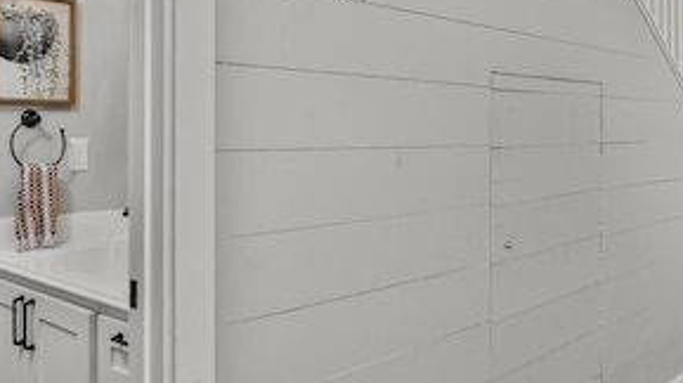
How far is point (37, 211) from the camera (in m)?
2.58
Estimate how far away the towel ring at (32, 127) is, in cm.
263.1
